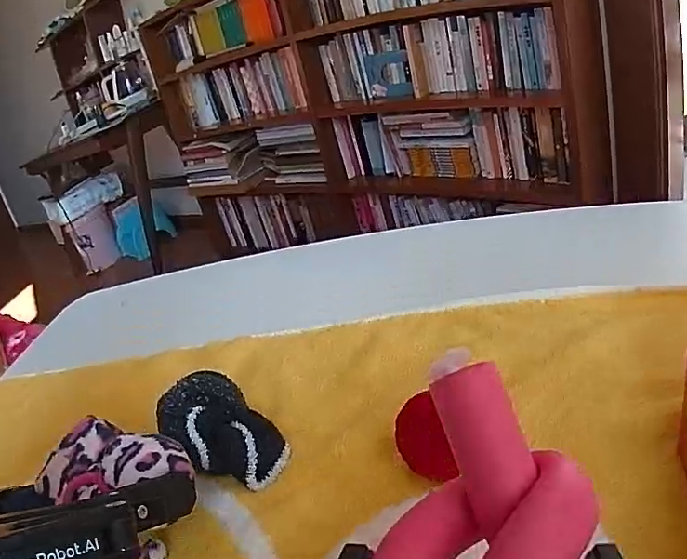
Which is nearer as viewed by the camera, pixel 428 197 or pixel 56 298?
pixel 428 197

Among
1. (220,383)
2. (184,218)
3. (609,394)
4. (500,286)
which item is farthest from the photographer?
(184,218)

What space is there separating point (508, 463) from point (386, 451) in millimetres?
165

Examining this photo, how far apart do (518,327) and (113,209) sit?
3.028m

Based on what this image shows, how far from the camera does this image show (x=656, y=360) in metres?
0.258

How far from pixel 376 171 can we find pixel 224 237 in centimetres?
94.4

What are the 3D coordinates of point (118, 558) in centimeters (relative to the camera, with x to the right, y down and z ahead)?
(-8.1, 8.6, 16.6)

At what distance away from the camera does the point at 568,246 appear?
0.402 metres

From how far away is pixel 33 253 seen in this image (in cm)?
401.4

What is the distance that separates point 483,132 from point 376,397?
50.62 inches

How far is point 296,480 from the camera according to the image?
26.5 centimetres

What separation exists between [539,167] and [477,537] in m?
1.418

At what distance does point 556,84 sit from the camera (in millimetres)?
1246

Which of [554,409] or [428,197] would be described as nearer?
[554,409]

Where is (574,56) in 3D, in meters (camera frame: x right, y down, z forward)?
(0.484, -0.534, 1.161)

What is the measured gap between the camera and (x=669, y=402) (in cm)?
23.0

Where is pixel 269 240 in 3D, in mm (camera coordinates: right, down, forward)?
(-298, -161, 2273)

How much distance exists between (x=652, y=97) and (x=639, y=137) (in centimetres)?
12.0

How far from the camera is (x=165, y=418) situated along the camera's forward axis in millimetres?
279

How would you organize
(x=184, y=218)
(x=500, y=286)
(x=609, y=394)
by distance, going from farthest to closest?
(x=184, y=218), (x=500, y=286), (x=609, y=394)

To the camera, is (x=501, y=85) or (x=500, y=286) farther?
(x=501, y=85)

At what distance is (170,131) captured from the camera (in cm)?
222.7

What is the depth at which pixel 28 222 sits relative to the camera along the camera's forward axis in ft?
14.596
